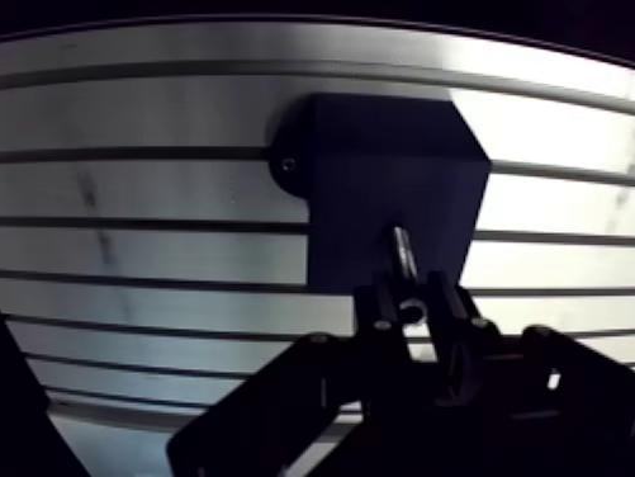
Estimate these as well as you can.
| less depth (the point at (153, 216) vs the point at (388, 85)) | the point at (388, 85) |
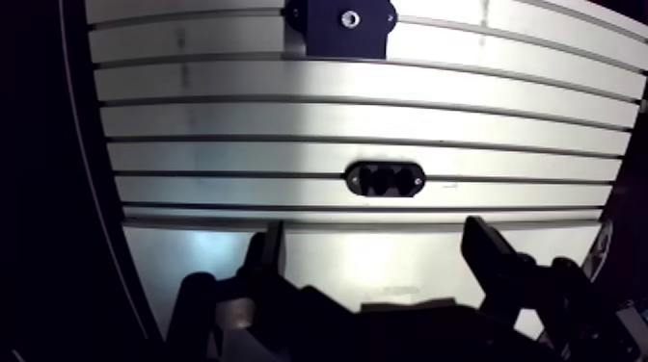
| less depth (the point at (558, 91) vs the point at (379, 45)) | the point at (379, 45) |
